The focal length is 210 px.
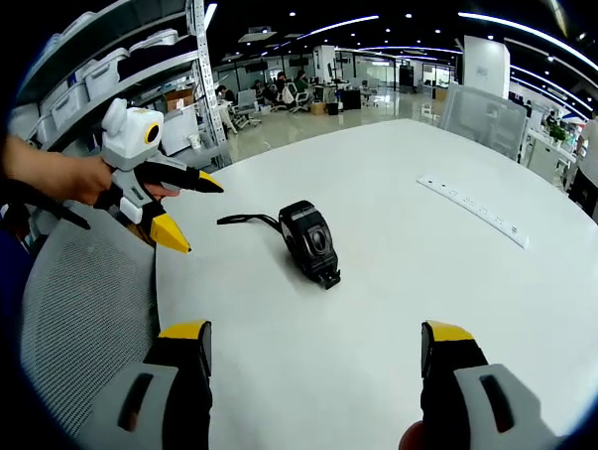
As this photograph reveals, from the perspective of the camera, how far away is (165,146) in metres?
1.048

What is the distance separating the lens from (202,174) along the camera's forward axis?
291 millimetres

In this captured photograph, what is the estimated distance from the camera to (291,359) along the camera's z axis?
19.5 centimetres

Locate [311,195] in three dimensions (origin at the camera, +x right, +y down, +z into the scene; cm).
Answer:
(2.6, -6.1, 42.9)

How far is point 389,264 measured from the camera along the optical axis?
0.888 ft

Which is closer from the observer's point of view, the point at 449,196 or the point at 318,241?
the point at 318,241

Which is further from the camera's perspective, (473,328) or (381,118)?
(381,118)

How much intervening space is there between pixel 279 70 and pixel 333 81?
1.897 metres

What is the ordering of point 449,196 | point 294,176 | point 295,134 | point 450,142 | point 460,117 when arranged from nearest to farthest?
point 449,196 → point 294,176 → point 450,142 → point 460,117 → point 295,134

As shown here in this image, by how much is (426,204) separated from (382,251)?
166 mm

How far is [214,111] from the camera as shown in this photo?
2.961 feet

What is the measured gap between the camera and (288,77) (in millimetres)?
5230

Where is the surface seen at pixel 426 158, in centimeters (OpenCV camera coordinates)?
(37.1, -19.6, 51.4)

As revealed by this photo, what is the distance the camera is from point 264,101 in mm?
5347

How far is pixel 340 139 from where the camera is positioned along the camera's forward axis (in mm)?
684

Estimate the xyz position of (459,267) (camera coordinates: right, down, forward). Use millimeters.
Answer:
(234, 63, 239)

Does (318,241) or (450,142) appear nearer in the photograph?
(318,241)

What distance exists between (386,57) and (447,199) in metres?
7.120

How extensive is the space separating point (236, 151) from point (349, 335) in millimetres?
3541

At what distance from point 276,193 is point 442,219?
345mm

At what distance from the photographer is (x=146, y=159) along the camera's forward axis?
214 millimetres

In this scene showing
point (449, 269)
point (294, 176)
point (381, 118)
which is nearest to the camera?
point (449, 269)

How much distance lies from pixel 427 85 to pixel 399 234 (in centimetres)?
698.4
